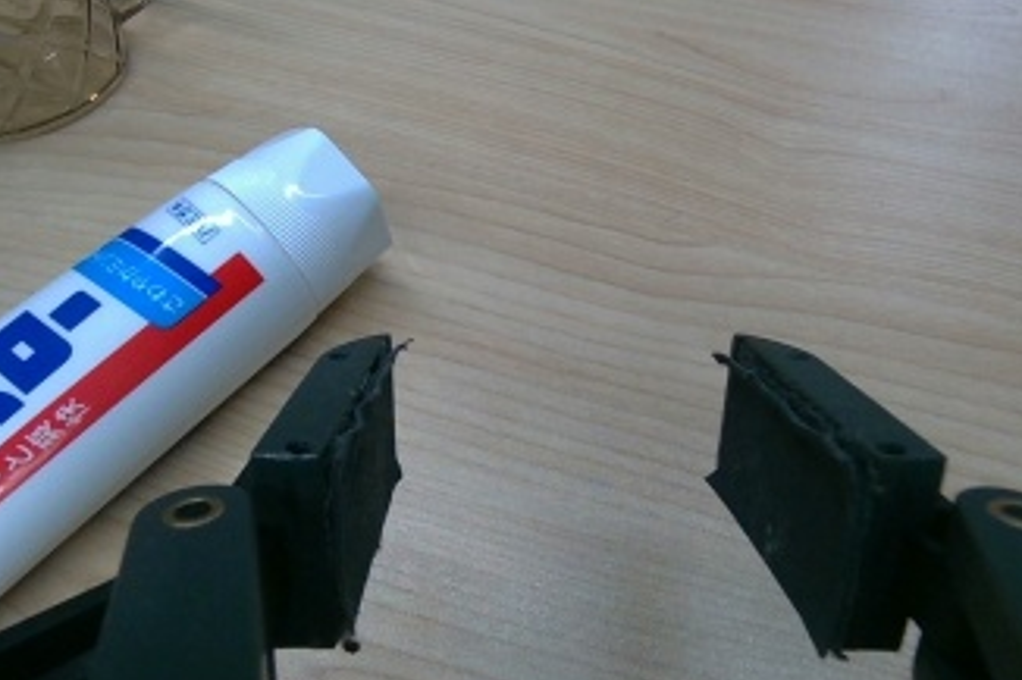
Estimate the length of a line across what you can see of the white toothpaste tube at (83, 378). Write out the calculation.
Physical size ≈ 3.9 cm
Endpoints: (21, 307), (153, 458)
Apparent size = sqrt((153 - 21)^2 + (458 - 307)^2) = 201 px
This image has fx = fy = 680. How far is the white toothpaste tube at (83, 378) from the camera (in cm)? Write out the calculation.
Depth = focal length * physical size / apparent size = 680 * 3.9 / 201 = 13.2 cm
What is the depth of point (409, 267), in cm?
18.0
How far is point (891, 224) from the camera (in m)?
0.19
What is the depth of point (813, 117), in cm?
21.5
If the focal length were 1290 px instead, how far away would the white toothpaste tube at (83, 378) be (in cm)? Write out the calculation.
Depth = focal length * physical size / apparent size = 1290 * 3.9 / 201 = 25.0 cm
